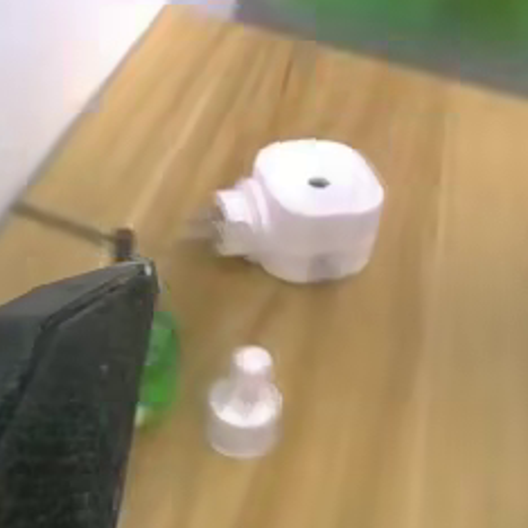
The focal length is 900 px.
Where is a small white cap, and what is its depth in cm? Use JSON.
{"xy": [244, 402], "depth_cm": 31.5}
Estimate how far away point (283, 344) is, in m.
0.37
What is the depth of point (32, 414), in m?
0.07
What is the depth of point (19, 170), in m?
0.40
